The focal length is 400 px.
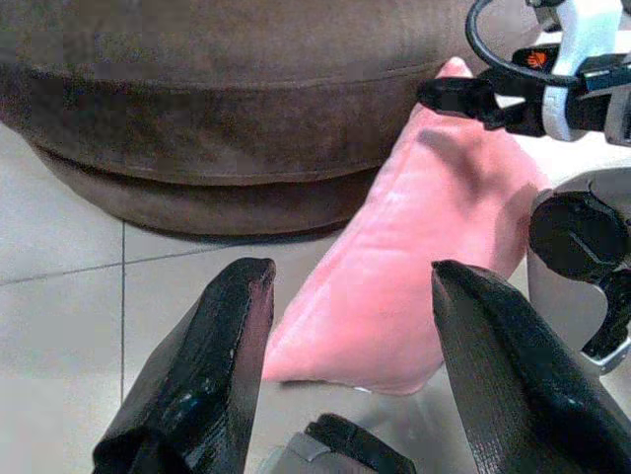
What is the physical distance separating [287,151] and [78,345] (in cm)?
41.6

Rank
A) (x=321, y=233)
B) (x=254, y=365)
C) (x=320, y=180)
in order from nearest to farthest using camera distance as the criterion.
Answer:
(x=254, y=365), (x=320, y=180), (x=321, y=233)

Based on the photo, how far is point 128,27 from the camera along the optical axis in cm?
30.9

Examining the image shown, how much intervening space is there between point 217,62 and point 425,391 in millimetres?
488

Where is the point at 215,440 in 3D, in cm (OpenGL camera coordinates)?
(-1.6, -3.1, -6.2)

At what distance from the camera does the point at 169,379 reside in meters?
0.061

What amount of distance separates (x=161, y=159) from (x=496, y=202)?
1.178 feet

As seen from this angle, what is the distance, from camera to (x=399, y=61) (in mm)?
360

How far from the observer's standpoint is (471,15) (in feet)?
0.795

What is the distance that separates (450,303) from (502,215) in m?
0.383

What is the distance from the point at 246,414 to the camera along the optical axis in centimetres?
7.6

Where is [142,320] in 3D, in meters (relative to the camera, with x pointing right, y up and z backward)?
(-0.261, -0.116, -0.583)

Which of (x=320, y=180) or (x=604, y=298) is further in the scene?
(x=320, y=180)

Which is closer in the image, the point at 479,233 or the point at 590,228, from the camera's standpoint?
the point at 590,228

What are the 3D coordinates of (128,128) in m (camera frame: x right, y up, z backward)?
(-0.185, 0.108, -0.382)

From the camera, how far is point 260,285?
84mm

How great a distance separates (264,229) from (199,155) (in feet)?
0.668

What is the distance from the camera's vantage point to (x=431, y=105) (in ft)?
1.102

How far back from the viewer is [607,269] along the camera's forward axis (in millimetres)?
362

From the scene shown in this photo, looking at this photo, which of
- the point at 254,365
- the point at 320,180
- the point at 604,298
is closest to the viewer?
the point at 254,365

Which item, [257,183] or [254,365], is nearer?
[254,365]

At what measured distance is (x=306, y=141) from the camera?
1.341 ft

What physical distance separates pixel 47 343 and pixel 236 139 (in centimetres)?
42.3
